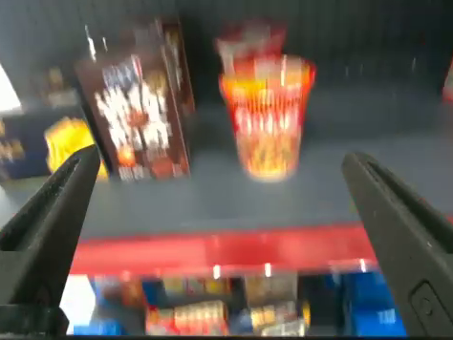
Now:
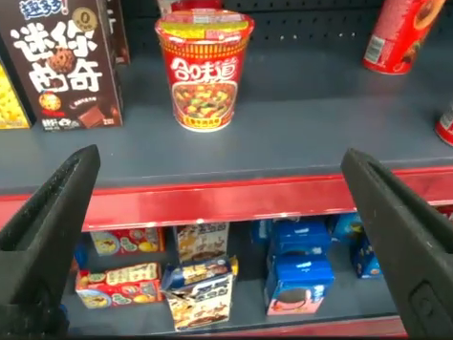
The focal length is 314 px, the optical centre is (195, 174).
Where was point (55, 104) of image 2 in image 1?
[130, 155]
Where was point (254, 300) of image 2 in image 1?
out of view
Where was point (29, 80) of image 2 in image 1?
[108, 135]
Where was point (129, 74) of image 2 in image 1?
[195, 121]
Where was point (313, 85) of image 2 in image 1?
[385, 122]
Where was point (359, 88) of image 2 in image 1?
[440, 122]
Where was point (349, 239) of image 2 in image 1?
hidden
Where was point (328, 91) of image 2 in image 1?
[402, 127]
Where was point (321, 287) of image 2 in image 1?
out of view
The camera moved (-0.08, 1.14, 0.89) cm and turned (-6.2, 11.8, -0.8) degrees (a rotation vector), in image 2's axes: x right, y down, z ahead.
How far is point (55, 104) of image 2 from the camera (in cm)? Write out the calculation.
Same point in image 1: (130, 155)
Lens distortion: small
With the camera's turn undone = (130, 155) rotated by (6.2, -11.8, 0.8) degrees = (58, 116)
Disparity in y = 116 - 104 = 12 px
Pixels from centre = 116 - 174 = -58 px
Depth = (focal length * move down - pixels from centre * move ahead) / disparity = (314 * 1.14 - (-58) * 0.89) / 12 = (357.96 - (-51.62)) / 12 = 409.58 / 12 = 34.1 cm
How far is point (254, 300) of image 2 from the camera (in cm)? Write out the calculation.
Same point in image 1: out of view, so can't triangulate
Depth by eye ≈ 62.4 cm
